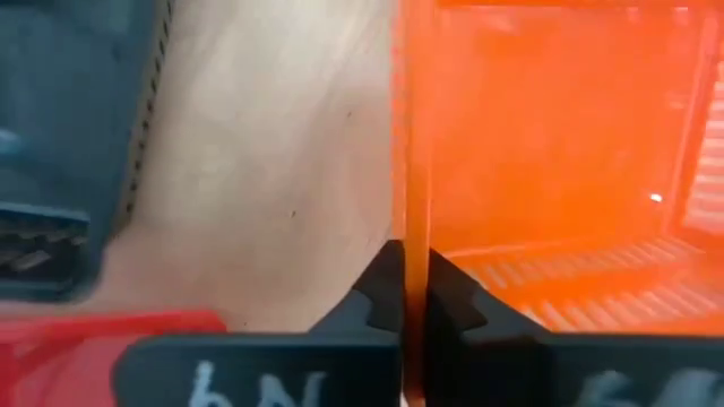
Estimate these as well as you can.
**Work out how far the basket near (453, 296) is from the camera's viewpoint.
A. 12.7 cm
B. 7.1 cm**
B. 7.1 cm

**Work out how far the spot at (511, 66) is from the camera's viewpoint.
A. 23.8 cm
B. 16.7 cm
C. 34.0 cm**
B. 16.7 cm

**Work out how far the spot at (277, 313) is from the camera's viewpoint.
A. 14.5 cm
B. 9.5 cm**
A. 14.5 cm

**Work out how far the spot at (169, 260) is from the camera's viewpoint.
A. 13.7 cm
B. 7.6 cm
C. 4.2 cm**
A. 13.7 cm

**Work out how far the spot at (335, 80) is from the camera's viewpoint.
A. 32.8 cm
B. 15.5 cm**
B. 15.5 cm

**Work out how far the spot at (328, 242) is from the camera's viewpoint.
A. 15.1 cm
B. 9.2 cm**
A. 15.1 cm

